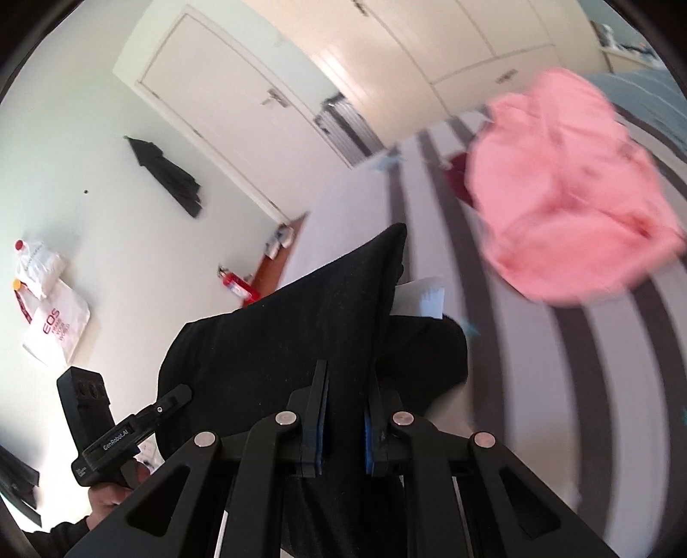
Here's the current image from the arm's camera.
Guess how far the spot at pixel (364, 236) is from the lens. Approximately 51.3 centimeters.
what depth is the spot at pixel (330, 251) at Approximately 56.5 centimeters.
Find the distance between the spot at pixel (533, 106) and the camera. Approximately 24.3 centimeters.
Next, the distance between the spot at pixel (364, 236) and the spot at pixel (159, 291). Approximately 154.6 centimeters.
